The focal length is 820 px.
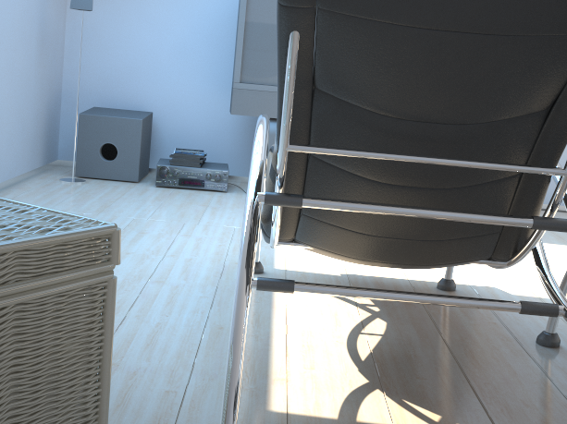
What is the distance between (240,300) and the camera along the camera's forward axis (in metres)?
1.70

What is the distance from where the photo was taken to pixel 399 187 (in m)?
1.95

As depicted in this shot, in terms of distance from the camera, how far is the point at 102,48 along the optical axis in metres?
5.49

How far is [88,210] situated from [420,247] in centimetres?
246

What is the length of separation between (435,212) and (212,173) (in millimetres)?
3312

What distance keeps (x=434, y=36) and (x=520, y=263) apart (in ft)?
8.06

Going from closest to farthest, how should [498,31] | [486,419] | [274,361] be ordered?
[498,31] → [486,419] → [274,361]

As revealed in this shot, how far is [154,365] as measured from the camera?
218cm

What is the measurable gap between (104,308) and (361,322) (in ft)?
4.63

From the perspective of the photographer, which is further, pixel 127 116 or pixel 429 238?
pixel 127 116

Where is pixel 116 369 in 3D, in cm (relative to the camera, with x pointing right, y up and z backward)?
(-43, -40, -213)

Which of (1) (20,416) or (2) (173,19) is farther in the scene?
(2) (173,19)

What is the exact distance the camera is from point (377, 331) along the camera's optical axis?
104 inches

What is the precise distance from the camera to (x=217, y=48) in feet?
18.0

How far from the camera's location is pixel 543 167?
182 centimetres

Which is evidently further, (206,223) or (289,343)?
(206,223)

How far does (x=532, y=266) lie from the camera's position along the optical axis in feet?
12.6

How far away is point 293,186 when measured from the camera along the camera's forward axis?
202cm

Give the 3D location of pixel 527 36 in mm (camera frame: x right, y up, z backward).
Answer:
(485, 349, -1615)

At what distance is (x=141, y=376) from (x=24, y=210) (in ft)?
2.49

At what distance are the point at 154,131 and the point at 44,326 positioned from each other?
172 inches

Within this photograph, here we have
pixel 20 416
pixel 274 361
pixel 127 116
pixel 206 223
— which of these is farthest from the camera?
pixel 127 116

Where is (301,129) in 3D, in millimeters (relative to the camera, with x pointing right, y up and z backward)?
(43, 191, -1895)
